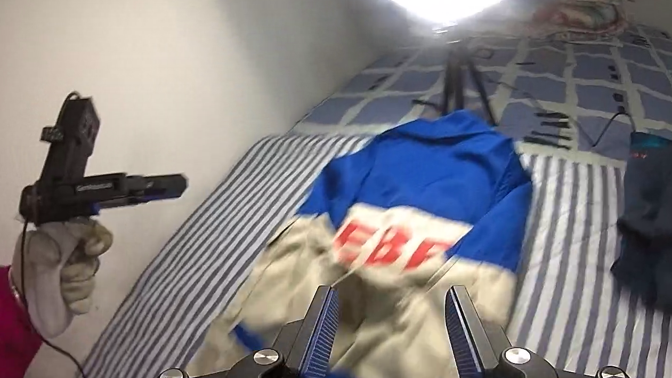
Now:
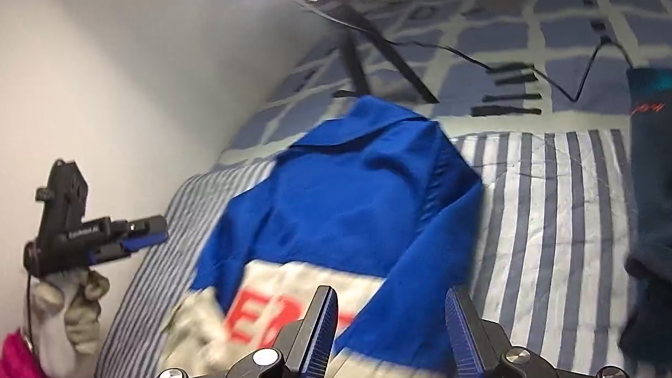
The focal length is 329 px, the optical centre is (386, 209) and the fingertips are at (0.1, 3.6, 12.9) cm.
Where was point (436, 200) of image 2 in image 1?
[507, 185]
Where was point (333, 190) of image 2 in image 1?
[429, 167]
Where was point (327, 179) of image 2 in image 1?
[422, 159]
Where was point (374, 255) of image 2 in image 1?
[464, 210]
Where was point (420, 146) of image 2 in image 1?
[500, 151]
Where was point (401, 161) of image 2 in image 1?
[485, 157]
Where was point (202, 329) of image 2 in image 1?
[321, 242]
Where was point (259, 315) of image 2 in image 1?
[365, 241]
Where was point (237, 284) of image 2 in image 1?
[343, 218]
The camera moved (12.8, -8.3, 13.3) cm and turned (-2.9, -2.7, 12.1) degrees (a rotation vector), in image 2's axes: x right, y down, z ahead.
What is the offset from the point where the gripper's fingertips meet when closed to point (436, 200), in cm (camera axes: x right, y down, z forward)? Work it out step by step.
In image 1: (507, 185)
Lens distortion: too large to triangulate
Estimated depth ≈ 28.4 cm
Right of the camera = (x − centre x) × depth / focal length = (436 − 386) × 28.4 / 329 = 4.3 cm
Down from the camera = (y − centre y) × depth / focal length = (200 − 209) × 28.4 / 329 = -0.8 cm
Offset = (right, down, depth) − fingertips = (4.3, -0.8, 28.4) − (0.1, 3.6, 12.9) = (4.2, -4.4, 15.5) cm
Between the fingers? no
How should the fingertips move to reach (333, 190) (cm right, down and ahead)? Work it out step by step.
In image 1: (429, 167)
Lens distortion: small
With the camera's turn undone = (429, 167) rotated by (2.9, 2.7, -12.1) degrees = (433, 140)
Shift in x = 433 − 333 = 100 px
Pixels from centre = 433 − 386 = 47 px
Depth = (focal length × move right − pixels from centre × move ahead) / shift = (329 × 12.8 − 47 × 13.3) / 100 = (4211.2 − 625.1) / 100 = 3586.1 / 100 = 35.9 cm
Right of the camera = (x − centre x) × depth / focal length = (333 − 386) × 35.9 / 329 = -5.8 cm
Down from the camera = (y − centre y) × depth / focal length = (190 − 209) × 35.9 / 329 = -2.1 cm
Offset = (right, down, depth) − fingertips = (-5.8, -2.1, 35.9) − (0.1, 3.6, 12.9) = (-5.9, -5.7, 23.0) cm
Between the fingers? no
